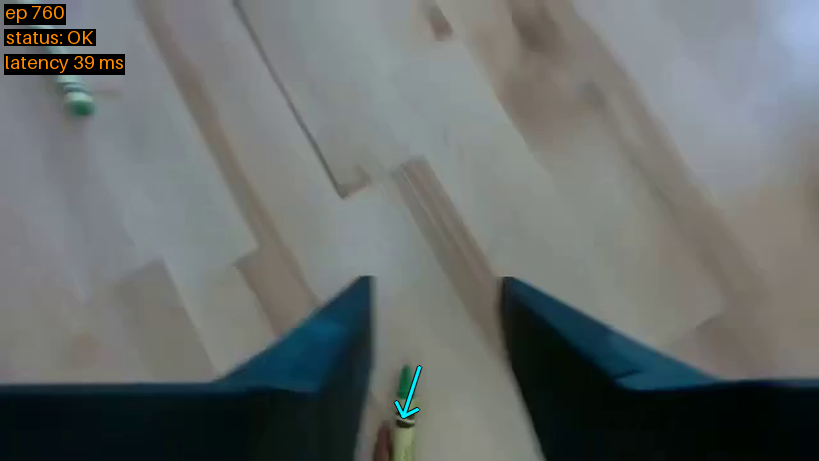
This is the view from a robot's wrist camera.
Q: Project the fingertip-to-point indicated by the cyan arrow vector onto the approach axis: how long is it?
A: About 4.2 centimetres
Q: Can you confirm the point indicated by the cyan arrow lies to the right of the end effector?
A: Nope
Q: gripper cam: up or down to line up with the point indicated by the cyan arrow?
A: Down
